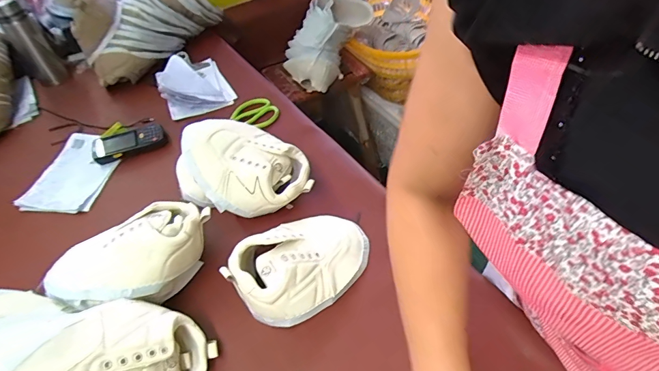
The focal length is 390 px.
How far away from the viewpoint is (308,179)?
66.5cm

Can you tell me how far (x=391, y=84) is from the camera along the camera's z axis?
1.387 meters

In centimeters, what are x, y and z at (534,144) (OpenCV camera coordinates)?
(11.4, -2.3, 22.0)

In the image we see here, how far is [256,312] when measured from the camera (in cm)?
56.4

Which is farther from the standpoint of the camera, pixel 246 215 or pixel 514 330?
pixel 246 215

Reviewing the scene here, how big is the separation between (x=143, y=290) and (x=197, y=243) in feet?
0.308

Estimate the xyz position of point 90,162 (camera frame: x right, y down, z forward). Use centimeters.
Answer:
(-52.0, -5.0, 85.8)

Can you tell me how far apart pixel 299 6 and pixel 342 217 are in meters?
1.096

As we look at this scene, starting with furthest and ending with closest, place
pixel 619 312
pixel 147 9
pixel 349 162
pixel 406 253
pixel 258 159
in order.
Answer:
pixel 147 9
pixel 349 162
pixel 258 159
pixel 406 253
pixel 619 312

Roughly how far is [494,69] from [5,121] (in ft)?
4.028

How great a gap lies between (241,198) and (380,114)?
94.0 cm

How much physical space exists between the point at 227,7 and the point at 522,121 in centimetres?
118.7

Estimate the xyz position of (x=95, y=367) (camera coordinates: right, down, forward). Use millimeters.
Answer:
(-253, 198, 427)

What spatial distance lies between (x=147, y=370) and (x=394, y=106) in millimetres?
1222

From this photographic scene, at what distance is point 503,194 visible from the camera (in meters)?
0.253

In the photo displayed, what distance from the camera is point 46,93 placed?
1.123m

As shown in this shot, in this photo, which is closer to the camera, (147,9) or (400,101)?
(147,9)

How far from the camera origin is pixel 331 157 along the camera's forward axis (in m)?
0.760

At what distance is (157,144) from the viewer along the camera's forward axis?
0.853 meters

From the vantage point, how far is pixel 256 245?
0.597 meters

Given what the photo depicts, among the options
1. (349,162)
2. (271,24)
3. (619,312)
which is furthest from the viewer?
(271,24)

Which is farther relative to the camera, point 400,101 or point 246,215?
point 400,101

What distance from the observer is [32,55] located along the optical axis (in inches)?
44.28
